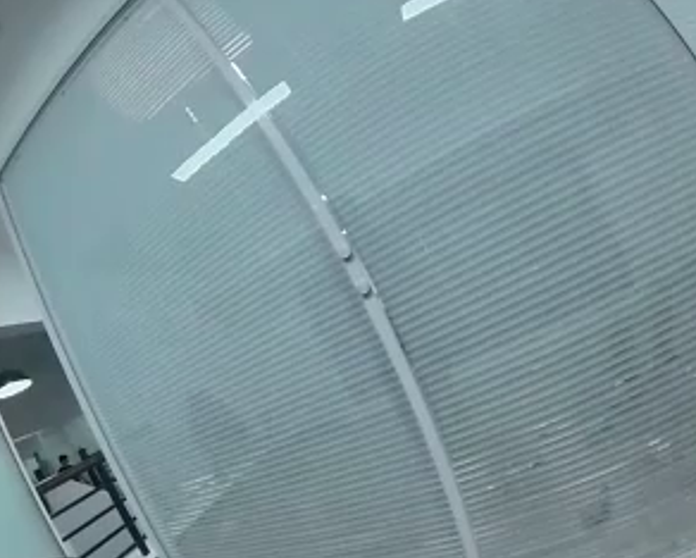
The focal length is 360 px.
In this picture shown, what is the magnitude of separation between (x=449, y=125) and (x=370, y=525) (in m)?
1.089

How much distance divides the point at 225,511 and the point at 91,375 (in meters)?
0.752

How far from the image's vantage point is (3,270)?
1767mm

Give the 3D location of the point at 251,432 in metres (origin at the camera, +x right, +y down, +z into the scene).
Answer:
(-0.276, 0.459, 0.998)

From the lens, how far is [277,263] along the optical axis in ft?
3.301

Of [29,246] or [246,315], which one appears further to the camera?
[29,246]

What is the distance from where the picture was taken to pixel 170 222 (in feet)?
3.503

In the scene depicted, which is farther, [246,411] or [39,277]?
[39,277]

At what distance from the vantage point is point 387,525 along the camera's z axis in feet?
3.008

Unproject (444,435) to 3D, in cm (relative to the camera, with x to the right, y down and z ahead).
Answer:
(26.6, 38.0, 90.2)

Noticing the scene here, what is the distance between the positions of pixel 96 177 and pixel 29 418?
359.4 cm

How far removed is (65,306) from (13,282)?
1351 millimetres

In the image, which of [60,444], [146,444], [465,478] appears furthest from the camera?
[60,444]

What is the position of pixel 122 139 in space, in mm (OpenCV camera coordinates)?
(-718, -533, 1113)

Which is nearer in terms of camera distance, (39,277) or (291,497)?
(291,497)

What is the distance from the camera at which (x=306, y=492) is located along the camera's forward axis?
0.960m

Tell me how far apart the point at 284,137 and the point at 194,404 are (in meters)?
0.844

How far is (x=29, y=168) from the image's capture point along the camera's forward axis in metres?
1.204

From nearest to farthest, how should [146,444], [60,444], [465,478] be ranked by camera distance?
[465,478] → [146,444] → [60,444]

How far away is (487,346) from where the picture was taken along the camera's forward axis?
2.971ft

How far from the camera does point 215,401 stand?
1.020 m

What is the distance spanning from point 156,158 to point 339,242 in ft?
2.183

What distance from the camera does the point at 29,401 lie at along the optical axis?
9.152 feet
